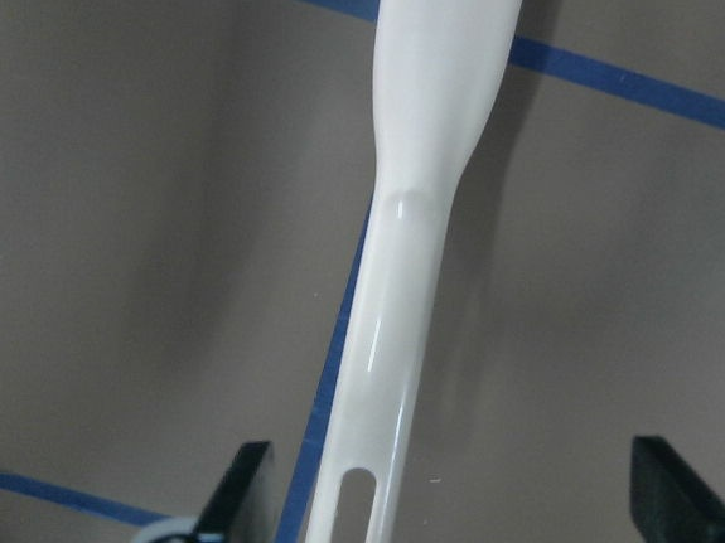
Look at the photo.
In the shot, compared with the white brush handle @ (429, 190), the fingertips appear lower.
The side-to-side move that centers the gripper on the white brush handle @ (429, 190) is 0.5 centimetres left.
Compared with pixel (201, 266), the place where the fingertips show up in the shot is lower.
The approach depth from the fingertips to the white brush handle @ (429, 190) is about 1.7 centimetres.
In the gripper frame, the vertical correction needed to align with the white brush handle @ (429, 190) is 7.2 centimetres up.
